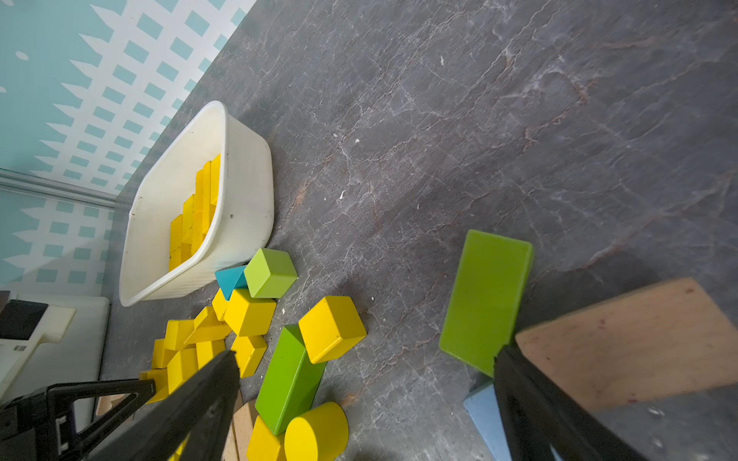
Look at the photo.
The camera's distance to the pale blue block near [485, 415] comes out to 124 millimetres.
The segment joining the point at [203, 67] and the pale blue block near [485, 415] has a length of 696 millimetres.
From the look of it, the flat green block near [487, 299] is 119 millimetres from the camera.
